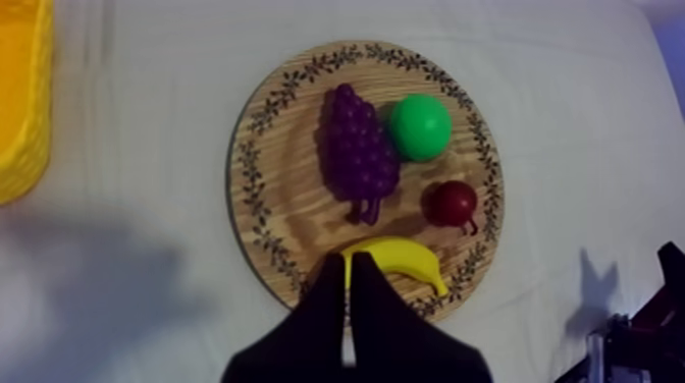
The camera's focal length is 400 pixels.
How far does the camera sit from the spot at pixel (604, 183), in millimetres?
~580 millimetres.

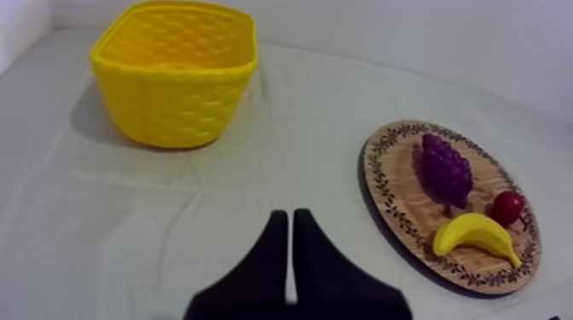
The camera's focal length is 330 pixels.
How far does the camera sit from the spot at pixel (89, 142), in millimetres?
~367 millimetres.

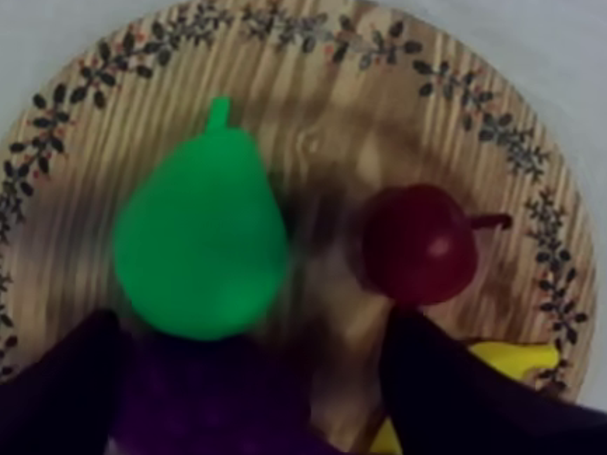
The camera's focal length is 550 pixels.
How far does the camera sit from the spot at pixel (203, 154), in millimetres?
~202 millimetres.

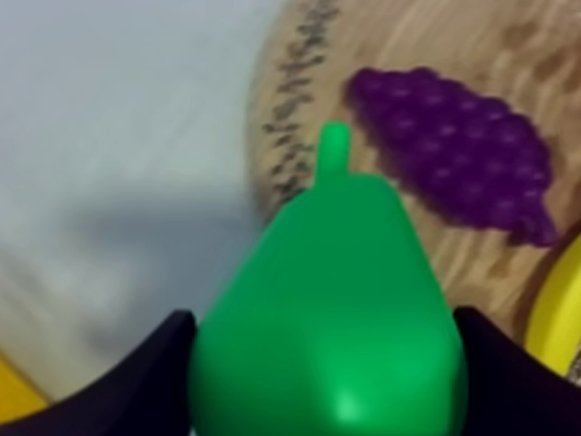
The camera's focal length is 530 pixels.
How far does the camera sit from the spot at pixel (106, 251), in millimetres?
~333 millimetres.

